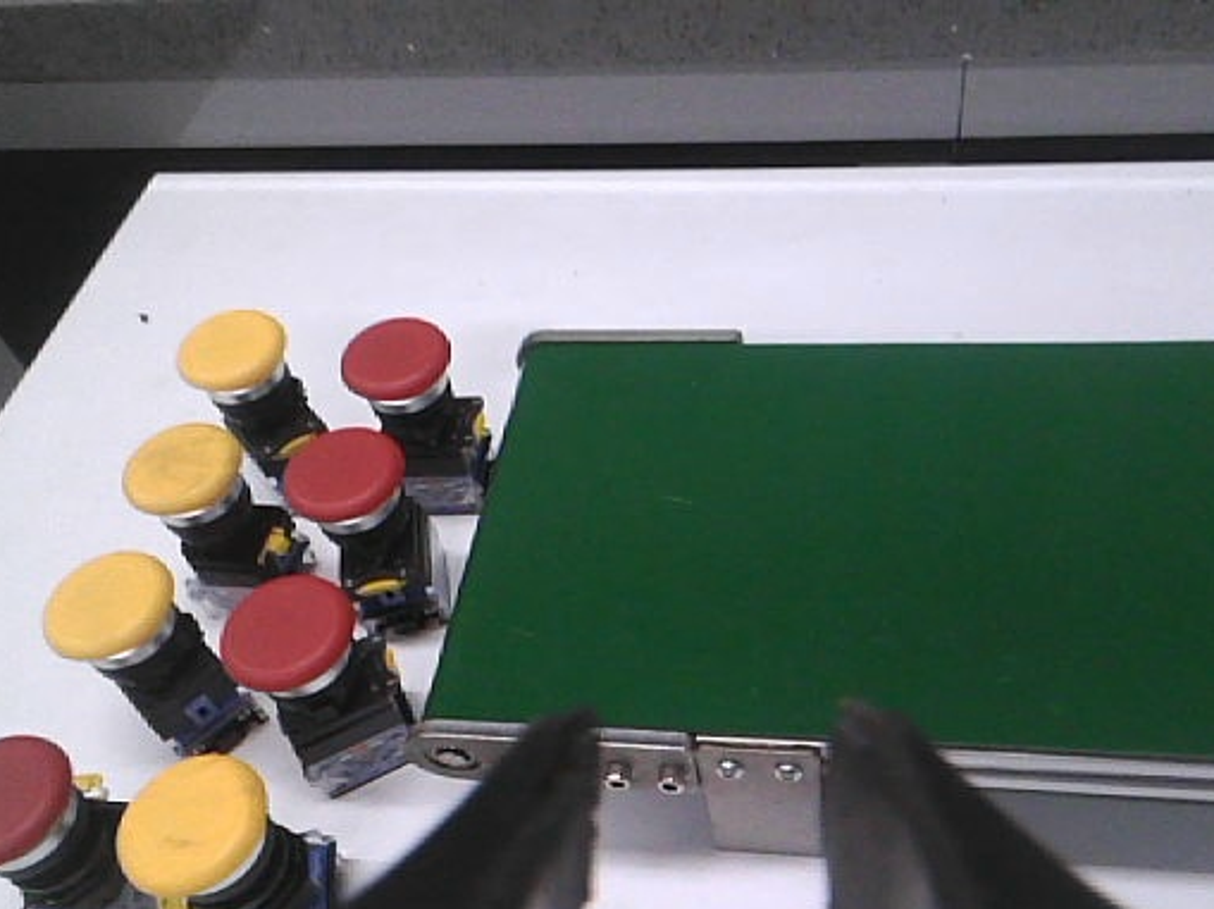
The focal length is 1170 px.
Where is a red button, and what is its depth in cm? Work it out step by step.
Pixel: (13, 786)
Edge pixels: (10, 738), (10, 862)
Apparent span = 862 - 738 = 124 px
Physical span ≈ 3.5 cm
Depth = focal length × physical span / apparent span = 1170 × 3.5 / 124 = 33.0 cm
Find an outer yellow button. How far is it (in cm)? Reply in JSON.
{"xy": [115, 602], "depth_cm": 34.8}
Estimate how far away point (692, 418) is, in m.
0.38
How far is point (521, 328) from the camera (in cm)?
51.7
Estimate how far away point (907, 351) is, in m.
0.39
